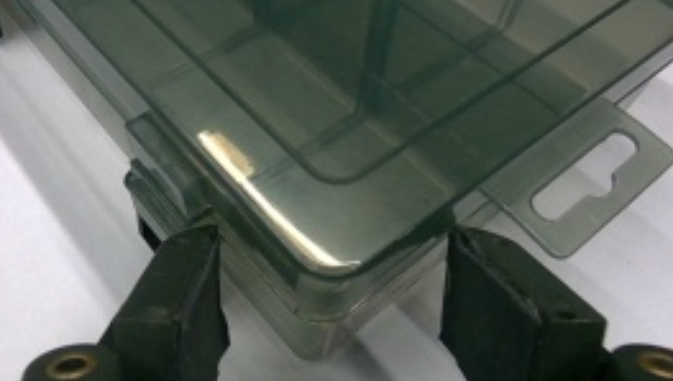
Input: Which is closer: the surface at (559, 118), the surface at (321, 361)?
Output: the surface at (559, 118)
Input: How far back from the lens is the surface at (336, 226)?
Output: 78mm
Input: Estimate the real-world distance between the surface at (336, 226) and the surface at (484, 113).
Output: 34mm
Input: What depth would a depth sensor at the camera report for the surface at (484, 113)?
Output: 95mm
